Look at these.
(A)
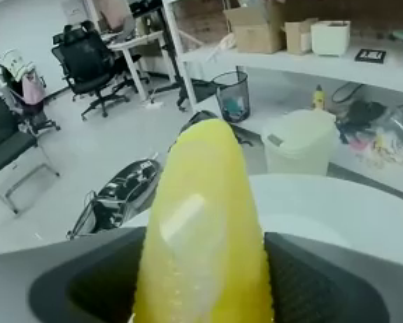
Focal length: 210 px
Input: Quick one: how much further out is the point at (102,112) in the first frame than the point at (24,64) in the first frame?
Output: roughly 0.72 m
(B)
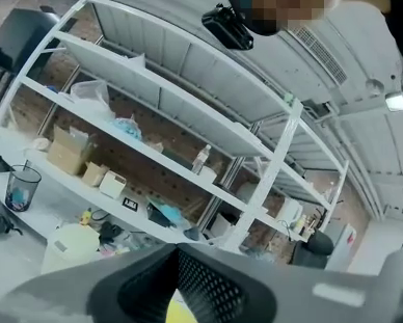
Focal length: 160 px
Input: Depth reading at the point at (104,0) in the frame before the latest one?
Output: roughly 3.20 m
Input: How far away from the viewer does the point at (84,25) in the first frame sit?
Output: roughly 2.17 m
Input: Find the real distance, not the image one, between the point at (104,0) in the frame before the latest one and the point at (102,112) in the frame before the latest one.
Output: roughly 2.68 m
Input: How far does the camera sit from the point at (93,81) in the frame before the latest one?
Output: roughly 2.20 m
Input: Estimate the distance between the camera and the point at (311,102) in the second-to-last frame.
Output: roughly 1.20 m
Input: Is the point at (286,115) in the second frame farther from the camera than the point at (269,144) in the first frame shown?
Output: yep
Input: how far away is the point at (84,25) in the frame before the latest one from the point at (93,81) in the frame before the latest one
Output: roughly 0.84 m
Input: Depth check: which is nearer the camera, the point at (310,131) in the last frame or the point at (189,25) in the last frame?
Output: the point at (310,131) in the last frame
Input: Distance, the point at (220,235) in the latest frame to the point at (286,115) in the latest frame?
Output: roughly 1.17 m
